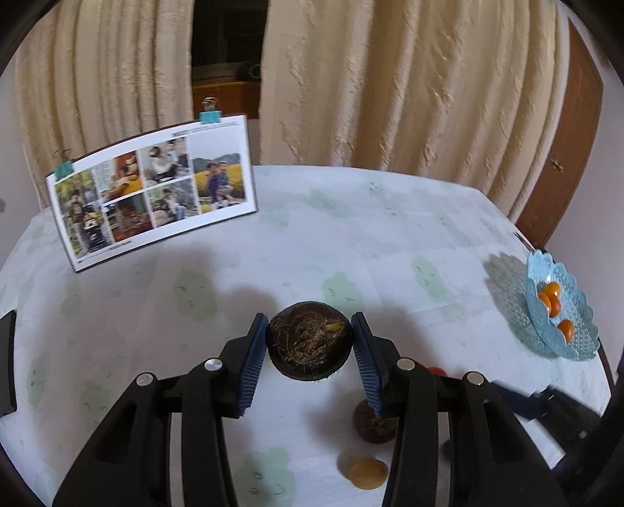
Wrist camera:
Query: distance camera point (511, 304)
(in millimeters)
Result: Approx. 253 mm
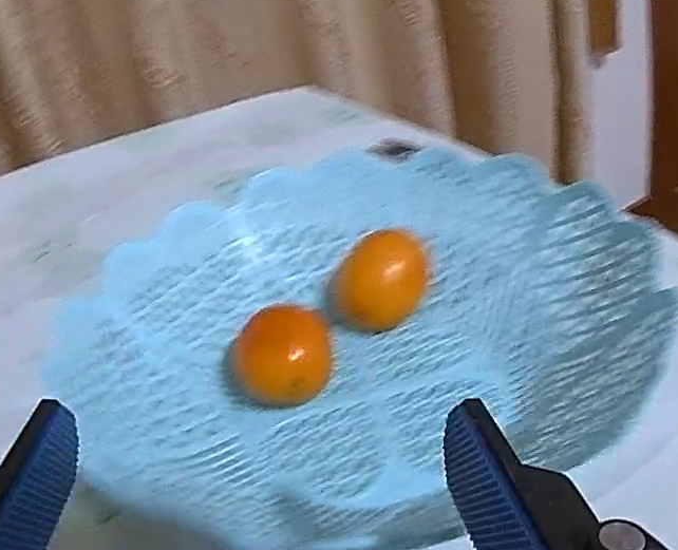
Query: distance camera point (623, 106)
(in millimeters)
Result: Approx. 1320 mm
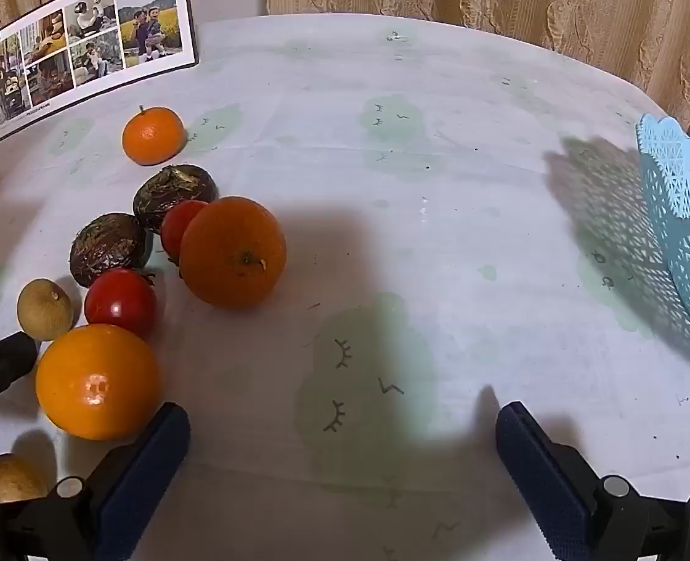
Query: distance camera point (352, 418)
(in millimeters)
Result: Approx. 112 mm
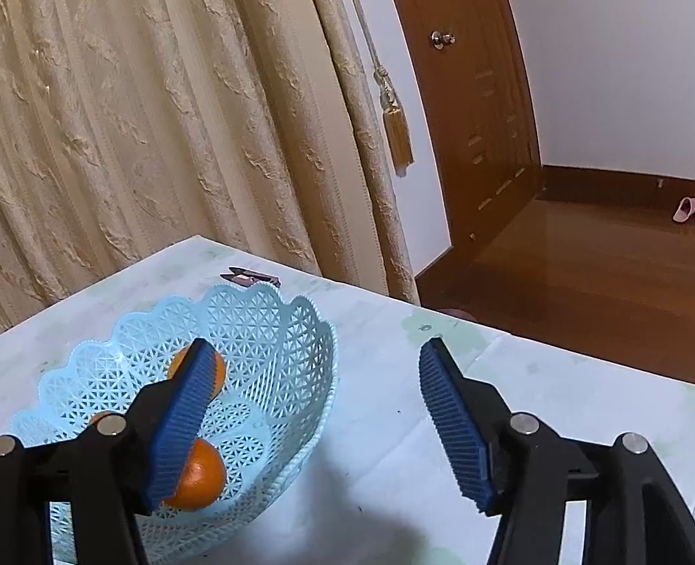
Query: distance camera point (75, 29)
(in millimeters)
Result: Approx. 534 mm
